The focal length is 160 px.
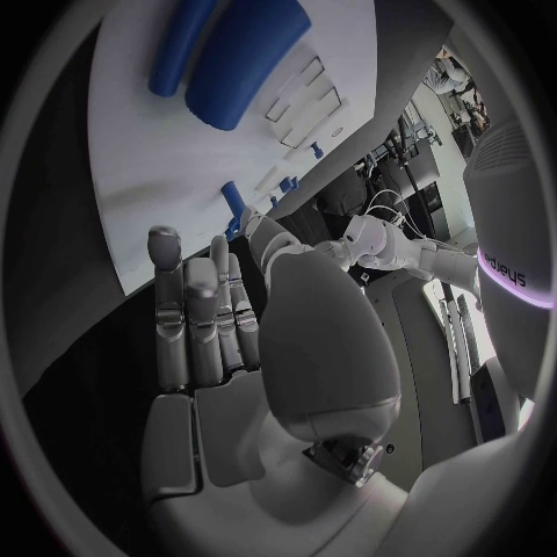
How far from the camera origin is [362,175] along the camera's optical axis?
4.347ft

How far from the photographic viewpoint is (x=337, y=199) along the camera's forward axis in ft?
4.492

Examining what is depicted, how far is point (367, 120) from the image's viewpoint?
8.72 inches

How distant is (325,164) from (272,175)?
0.791 ft

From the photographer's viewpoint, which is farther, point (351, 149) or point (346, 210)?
point (346, 210)

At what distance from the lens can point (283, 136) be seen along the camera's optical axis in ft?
0.406

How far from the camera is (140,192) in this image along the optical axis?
82 mm

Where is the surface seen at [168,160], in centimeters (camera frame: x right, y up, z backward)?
(-7.5, 6.7, -8.4)

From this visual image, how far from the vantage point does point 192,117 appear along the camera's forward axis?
70mm

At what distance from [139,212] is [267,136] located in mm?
135

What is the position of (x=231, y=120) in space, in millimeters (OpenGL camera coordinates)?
(-21, 63, -61)

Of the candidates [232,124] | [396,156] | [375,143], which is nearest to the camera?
[232,124]

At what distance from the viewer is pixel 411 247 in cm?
38.4

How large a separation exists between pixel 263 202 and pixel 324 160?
0.595 feet

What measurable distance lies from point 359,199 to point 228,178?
1.570 m

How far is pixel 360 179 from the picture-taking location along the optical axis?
1260mm
